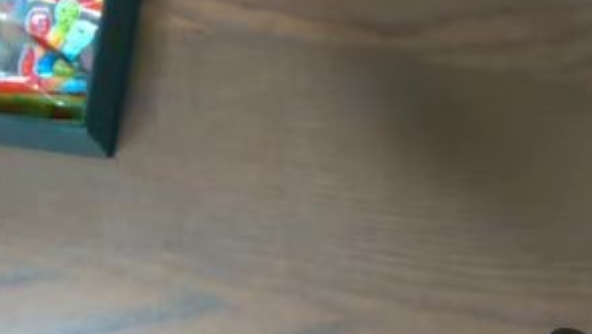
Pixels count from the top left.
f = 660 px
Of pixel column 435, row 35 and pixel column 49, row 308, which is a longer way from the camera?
Pixel column 435, row 35.
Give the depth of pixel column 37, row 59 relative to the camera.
40.3cm.
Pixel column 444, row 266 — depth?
43.1cm.
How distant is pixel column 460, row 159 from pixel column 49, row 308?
28.2cm.
